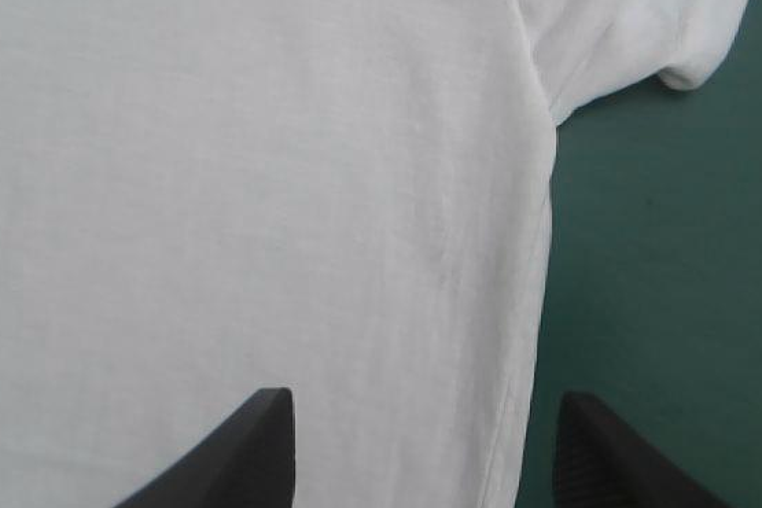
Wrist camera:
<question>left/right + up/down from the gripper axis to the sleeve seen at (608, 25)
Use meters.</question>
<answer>The gripper should go 0.069 meters right and 0.065 meters up.</answer>
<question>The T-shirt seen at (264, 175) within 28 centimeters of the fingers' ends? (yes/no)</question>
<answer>yes</answer>
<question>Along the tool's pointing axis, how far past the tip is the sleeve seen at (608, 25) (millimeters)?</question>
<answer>Roughly 166 millimeters.</answer>
